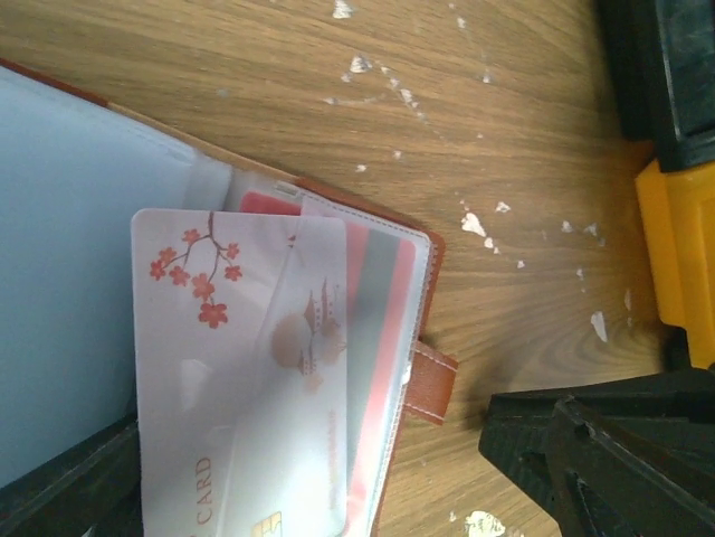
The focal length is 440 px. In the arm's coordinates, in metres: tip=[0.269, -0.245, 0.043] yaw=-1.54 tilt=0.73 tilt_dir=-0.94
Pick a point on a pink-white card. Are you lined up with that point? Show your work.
Pink-white card: at (239, 293)
Going straight down, the gripper lands at: (316, 407)
Offset right in the image ~ -0.021 m
Offset up in the image ~ 0.031 m
Image right, in the arm's axes = (cos(yaw), sin(yaw)) = (cos(-1.54), sin(-1.54)) = (0.031, -1.000)
Image up, in the arm's axes = (-sin(yaw), cos(yaw)) = (1.000, 0.031)
Move = offset right * image right + offset up * image up = -0.021 * (0.031, -1.000) + 0.031 * (1.000, 0.031) = (0.030, 0.022) m
New position = tip + move = (0.269, -0.245) + (0.030, 0.022) = (0.299, -0.223) m
Length of the move = sqrt(0.030**2 + 0.022**2) = 0.037 m
Lined up (within 0.02 m)? 0.037 >= 0.02, so no
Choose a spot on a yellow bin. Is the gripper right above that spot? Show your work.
Yellow bin: at (676, 201)
Going straight down, the gripper lands at: (316, 407)
Offset right in the image ~ 0.188 m
Offset up in the image ~ 0.059 m
Image right, in the arm's axes = (cos(yaw), sin(yaw)) = (cos(-1.54), sin(-1.54)) = (0.031, -1.000)
Image up, in the arm's axes = (-sin(yaw), cos(yaw)) = (1.000, 0.031)
Move = offset right * image right + offset up * image up = 0.188 * (0.031, -1.000) + 0.059 * (1.000, 0.031) = (0.065, -0.186) m
New position = tip + move = (0.269, -0.245) + (0.065, -0.186) = (0.334, -0.431) m
Length of the move = sqrt(0.065**2 + (-0.186)**2) = 0.197 m
Lined up (within 0.02 m)? 0.197 >= 0.02, so no
